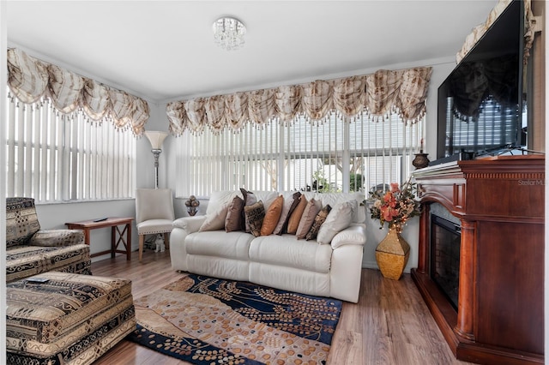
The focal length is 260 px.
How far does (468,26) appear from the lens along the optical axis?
2.32m

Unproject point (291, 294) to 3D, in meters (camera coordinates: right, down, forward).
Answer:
(0.15, 1.03, 2.41)

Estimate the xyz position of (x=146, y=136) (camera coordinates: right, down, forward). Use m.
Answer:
(-2.07, -0.74, 4.22)

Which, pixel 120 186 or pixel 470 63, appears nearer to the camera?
pixel 470 63

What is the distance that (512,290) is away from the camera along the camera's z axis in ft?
4.72

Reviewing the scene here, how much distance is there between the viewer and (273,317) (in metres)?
2.00

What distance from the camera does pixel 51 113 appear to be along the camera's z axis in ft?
10.0

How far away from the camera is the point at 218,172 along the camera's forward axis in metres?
4.09

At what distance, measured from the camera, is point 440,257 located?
2404 mm

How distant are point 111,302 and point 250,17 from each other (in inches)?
92.4

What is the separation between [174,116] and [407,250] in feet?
12.3

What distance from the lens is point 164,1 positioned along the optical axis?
1993 mm

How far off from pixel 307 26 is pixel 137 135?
9.66 feet

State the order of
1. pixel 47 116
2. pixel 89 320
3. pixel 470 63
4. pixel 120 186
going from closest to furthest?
pixel 89 320 → pixel 470 63 → pixel 47 116 → pixel 120 186

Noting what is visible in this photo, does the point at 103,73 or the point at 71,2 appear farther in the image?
the point at 103,73

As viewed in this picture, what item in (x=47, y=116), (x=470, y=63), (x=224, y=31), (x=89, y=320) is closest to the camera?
(x=89, y=320)

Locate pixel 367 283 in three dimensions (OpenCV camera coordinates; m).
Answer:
(0.97, 1.05, 2.72)

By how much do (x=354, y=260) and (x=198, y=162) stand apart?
293 centimetres

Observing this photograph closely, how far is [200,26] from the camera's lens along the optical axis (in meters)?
2.31

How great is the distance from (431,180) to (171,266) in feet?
9.80

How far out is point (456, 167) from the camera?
151 cm

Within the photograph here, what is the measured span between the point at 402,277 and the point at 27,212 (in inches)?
153

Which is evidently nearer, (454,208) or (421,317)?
(454,208)
